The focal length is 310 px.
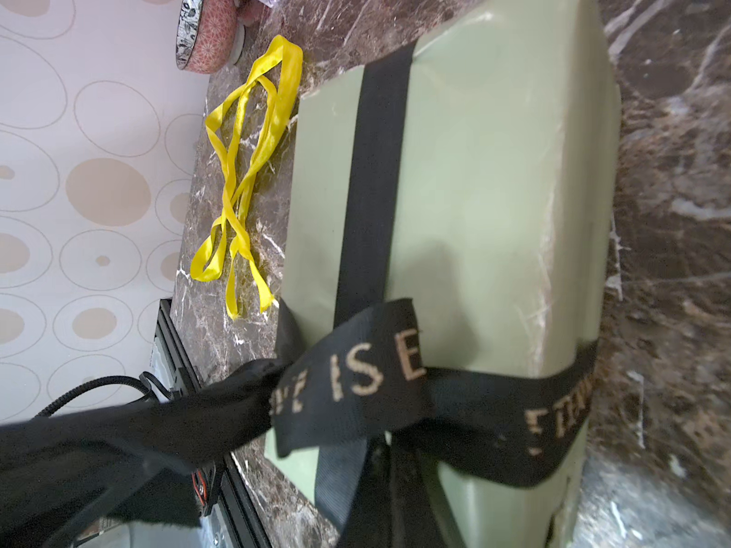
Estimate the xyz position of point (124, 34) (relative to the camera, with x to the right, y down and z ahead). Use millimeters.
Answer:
(-368, -342, 499)

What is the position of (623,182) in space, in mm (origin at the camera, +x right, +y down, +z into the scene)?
(97, -32, 107)

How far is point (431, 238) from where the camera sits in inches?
3.61

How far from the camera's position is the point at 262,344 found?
1.038 ft

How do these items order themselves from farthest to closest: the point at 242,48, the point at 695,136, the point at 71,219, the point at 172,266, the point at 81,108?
the point at 172,266, the point at 71,219, the point at 81,108, the point at 242,48, the point at 695,136

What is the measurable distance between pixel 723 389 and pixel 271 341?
0.970 feet

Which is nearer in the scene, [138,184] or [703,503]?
[703,503]

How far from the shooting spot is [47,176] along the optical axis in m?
0.50

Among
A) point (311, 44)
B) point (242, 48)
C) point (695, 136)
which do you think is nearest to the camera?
point (695, 136)

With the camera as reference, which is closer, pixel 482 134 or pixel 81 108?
pixel 482 134

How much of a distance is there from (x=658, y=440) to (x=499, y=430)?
0.238ft

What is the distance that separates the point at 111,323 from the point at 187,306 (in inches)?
8.24

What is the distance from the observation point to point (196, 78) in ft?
1.86

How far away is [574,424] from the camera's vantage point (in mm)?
79

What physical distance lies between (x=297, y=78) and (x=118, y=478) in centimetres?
30.5

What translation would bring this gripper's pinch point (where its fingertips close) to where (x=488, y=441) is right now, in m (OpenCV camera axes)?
(0.022, -0.011, -0.021)

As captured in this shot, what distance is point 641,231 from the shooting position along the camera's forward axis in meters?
0.10

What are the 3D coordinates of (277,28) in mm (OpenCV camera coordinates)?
(-95, -253, 345)

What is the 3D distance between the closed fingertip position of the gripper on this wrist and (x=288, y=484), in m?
0.22

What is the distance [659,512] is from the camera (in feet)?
0.31

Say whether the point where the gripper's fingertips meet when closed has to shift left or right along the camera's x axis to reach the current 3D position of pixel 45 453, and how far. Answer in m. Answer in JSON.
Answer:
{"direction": "left", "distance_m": 0.081}

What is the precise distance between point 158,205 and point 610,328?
68.9 cm

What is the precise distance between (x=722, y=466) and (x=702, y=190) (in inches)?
3.18

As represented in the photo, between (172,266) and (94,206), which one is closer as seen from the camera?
(94,206)

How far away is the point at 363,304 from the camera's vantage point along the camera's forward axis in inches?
4.37

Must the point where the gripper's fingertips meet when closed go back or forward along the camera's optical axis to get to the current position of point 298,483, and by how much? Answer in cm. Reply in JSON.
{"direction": "forward", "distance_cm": 3.9}

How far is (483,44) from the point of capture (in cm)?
8.2
